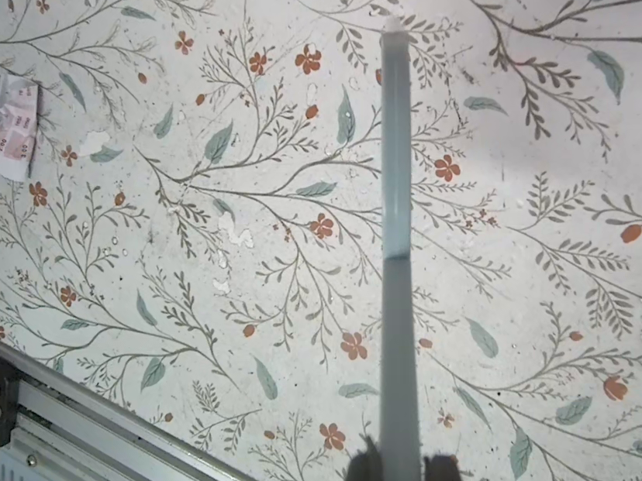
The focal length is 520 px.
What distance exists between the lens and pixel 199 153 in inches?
14.38

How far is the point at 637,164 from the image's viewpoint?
0.779ft

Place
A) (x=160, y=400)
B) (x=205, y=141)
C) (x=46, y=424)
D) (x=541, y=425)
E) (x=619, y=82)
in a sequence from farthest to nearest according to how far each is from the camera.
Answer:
(x=46, y=424) → (x=160, y=400) → (x=205, y=141) → (x=541, y=425) → (x=619, y=82)

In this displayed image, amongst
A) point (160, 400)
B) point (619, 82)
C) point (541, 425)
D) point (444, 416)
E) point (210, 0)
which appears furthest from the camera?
point (160, 400)

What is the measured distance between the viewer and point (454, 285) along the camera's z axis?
11.70 inches

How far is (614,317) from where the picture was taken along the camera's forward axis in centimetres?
25.8

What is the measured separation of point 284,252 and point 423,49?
150 millimetres

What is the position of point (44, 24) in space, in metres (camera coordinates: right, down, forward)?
(-0.198, -0.151, 0.409)

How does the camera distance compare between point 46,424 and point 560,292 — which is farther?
point 46,424

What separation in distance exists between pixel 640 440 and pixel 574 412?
0.036m

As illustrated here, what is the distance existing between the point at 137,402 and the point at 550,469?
30.5cm

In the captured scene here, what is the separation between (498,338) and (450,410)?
0.177 ft

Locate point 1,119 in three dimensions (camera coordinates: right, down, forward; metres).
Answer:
(-0.233, -0.087, 0.428)

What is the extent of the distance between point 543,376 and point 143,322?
28.7 cm

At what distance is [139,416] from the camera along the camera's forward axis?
44.3 centimetres

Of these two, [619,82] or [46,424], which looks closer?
[619,82]

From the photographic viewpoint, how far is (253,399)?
0.385 meters

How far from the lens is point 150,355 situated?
0.424m

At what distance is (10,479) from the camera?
1.742ft

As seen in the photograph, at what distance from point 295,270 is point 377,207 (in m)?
0.071

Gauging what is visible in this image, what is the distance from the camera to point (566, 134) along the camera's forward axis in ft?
0.823

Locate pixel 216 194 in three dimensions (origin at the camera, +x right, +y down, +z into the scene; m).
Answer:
(-0.067, -0.031, 0.366)

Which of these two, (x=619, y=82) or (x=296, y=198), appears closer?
(x=619, y=82)
